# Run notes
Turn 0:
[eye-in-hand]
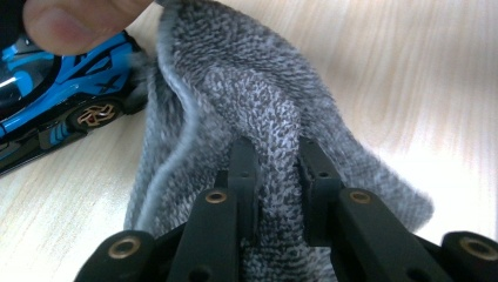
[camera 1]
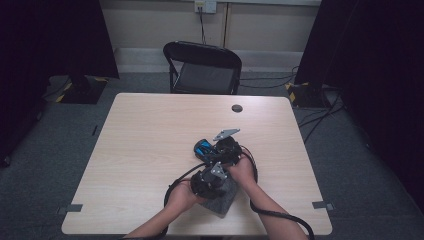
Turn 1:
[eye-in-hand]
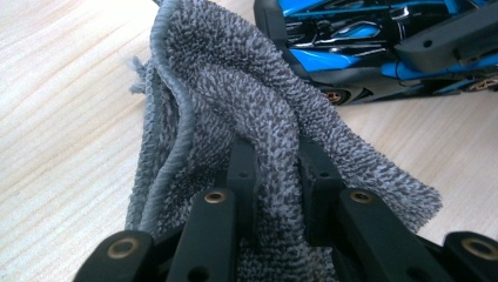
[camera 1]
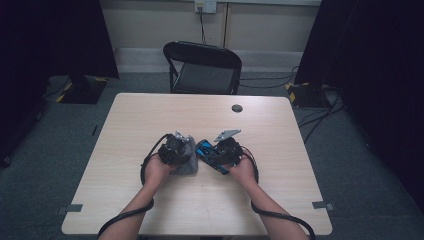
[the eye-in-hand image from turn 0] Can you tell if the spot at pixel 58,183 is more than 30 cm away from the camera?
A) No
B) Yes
A
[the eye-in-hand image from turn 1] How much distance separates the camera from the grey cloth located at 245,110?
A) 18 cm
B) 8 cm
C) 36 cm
B
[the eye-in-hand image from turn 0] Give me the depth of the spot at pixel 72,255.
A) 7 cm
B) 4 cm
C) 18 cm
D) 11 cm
D
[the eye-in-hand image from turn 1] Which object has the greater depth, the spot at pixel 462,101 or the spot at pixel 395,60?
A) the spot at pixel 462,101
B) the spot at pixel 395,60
A
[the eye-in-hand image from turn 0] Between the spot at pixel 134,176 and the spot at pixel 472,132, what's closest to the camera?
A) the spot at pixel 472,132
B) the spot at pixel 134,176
B
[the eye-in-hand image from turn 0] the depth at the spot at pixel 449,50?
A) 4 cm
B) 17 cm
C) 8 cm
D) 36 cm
B
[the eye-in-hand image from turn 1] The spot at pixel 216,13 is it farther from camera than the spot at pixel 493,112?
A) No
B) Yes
A
